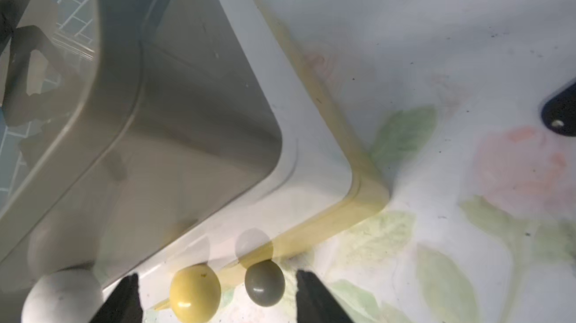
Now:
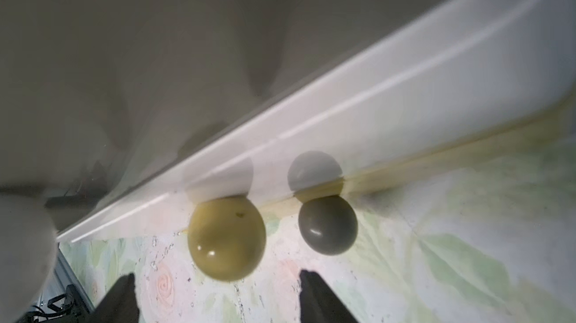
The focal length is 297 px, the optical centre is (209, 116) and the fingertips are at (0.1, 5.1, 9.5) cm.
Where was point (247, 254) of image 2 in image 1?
[209, 300]
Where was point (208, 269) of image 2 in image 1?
[186, 318]
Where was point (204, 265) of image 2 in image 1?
[183, 316]
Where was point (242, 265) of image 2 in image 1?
[206, 309]
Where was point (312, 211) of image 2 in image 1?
[253, 274]
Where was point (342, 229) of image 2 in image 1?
[275, 285]
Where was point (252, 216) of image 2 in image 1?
[211, 276]
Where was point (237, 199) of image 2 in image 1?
[201, 266]
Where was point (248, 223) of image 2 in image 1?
[209, 280]
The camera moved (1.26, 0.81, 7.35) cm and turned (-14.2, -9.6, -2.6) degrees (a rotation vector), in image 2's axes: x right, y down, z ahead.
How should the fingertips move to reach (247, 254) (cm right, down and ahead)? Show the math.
Same point in image 1: (209, 300)
Lens distortion: small, but non-square pixels can throw off triangulation
Estimated depth ~ 10.7 cm
Right of the camera ~ 1.4 cm
Down from the camera ~ 4.6 cm
From the fingertips = (right, down, depth) - fingertips = (1.4, 4.6, 10.7) - (0.1, 5.1, 9.5) = (1.3, -0.5, 1.2) cm
Between the fingers? maybe
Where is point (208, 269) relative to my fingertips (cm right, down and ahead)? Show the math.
Same point in image 1: (186, 318)
Lens distortion: small, but non-square pixels can throw off triangulation
Estimated depth ~ 10.8 cm
Right of the camera ~ 0.0 cm
Down from the camera ~ 5.2 cm
From the fingertips = (right, down, depth) - fingertips = (0.0, 5.2, 10.8) - (0.1, 5.1, 9.5) = (-0.1, 0.1, 1.3) cm
Between the fingers? maybe
